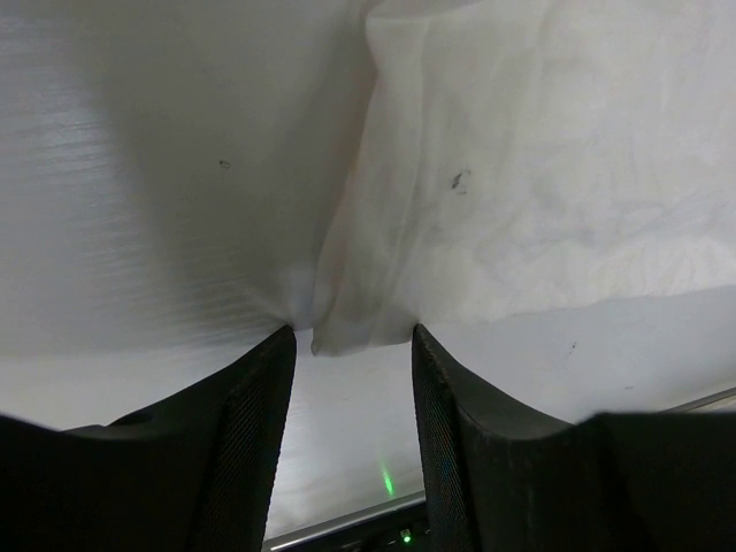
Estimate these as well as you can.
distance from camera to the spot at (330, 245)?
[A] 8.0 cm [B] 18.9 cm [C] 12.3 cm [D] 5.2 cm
[C] 12.3 cm
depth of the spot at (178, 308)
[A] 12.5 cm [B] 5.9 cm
[A] 12.5 cm
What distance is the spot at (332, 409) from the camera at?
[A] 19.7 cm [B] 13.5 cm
[A] 19.7 cm
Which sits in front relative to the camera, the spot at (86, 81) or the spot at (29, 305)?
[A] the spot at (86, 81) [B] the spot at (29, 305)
[A] the spot at (86, 81)
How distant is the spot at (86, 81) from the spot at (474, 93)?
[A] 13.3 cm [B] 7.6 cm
[B] 7.6 cm
